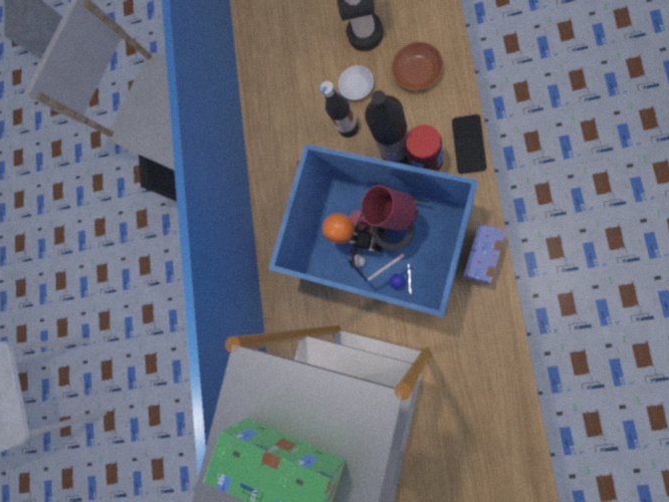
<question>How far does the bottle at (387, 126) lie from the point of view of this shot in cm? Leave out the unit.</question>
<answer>97.8</answer>
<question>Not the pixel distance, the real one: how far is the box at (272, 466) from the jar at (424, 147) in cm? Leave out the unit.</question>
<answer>77.3</answer>
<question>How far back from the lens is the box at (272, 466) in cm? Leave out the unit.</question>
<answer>52.0</answer>
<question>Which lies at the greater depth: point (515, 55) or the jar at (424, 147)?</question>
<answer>point (515, 55)</answer>
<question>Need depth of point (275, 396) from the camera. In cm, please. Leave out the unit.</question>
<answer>60.5</answer>
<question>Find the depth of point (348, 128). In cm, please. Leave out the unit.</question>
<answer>120.5</answer>
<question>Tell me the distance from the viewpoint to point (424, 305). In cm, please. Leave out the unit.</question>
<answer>114.2</answer>
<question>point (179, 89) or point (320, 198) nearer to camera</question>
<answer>point (179, 89)</answer>
